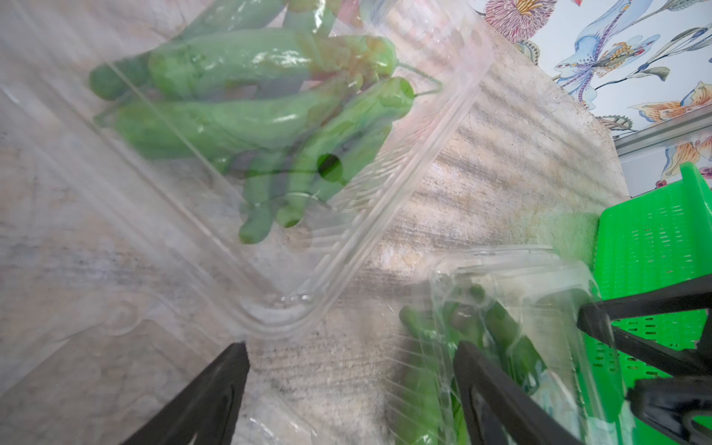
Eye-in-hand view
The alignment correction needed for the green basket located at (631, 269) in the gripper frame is 11.9in right and 3.2in down.
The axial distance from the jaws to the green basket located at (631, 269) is 6.0in.
